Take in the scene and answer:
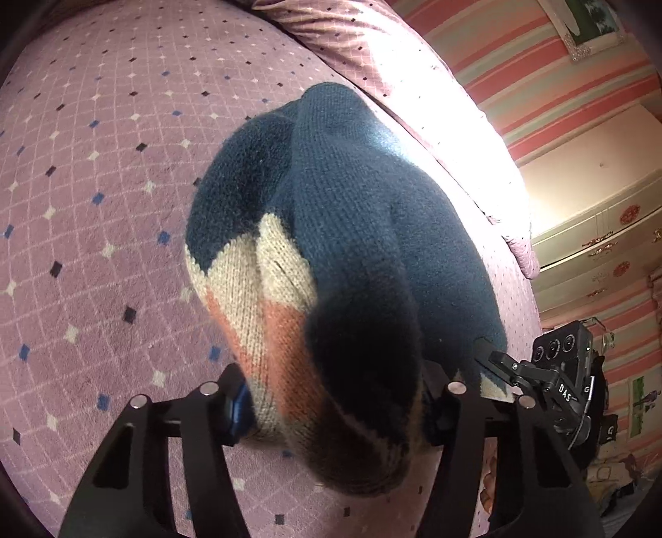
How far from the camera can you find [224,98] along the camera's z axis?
0.187 metres

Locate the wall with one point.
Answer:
(538, 75)

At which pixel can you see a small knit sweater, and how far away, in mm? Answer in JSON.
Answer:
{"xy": [352, 257], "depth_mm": 89}

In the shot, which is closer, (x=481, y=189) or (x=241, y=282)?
(x=241, y=282)

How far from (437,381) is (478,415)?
0.092ft

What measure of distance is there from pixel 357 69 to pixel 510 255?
80.3cm

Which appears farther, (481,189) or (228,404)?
(481,189)

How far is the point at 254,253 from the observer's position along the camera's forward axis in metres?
0.095

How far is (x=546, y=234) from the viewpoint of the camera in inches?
42.70

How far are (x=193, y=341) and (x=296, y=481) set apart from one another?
10.5cm

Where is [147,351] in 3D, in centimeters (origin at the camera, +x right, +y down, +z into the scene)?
(-9.3, 4.0, 10.0)

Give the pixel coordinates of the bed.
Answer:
(104, 186)

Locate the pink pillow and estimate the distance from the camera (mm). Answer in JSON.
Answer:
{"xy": [372, 54], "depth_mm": 342}

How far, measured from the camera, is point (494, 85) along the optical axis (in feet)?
3.076

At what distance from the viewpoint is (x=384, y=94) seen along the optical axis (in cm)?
40.8

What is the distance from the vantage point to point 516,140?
1.193 metres

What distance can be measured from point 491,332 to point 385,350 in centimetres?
13.6

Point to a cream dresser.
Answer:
(596, 232)

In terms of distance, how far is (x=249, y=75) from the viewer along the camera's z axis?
21.9 centimetres

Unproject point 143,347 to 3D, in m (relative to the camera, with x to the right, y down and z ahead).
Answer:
(-0.095, 0.038, 0.099)

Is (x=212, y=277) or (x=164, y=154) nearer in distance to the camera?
(x=212, y=277)

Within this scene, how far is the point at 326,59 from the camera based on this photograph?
1.202 feet
